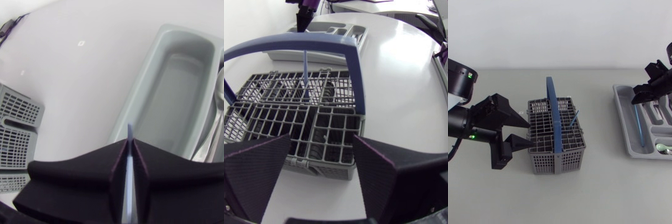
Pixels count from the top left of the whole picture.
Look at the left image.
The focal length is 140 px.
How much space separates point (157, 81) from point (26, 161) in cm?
29.4

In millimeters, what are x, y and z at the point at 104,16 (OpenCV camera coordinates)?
(-29, -246, 308)

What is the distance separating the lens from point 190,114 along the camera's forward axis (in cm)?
17.5

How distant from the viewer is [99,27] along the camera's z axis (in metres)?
0.299

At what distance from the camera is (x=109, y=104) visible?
233 millimetres

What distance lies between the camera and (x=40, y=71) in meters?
0.338

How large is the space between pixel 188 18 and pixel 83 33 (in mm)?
252

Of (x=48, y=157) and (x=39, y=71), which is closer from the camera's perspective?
(x=48, y=157)

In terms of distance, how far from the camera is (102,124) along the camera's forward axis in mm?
229

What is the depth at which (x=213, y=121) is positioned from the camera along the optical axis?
0.158 meters

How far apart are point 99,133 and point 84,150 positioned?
40 mm

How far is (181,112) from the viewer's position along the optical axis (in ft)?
0.606

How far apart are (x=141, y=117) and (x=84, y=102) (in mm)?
110

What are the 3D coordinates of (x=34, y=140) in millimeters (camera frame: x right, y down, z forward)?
(-169, 63, 270)

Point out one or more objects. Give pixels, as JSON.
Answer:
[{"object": "blue stick", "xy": [129, 134]}]

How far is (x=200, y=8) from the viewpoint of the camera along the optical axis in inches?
8.43

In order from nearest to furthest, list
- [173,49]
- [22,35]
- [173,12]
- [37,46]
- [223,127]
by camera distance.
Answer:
1. [223,127]
2. [173,49]
3. [173,12]
4. [37,46]
5. [22,35]

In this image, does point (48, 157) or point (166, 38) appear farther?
point (48, 157)
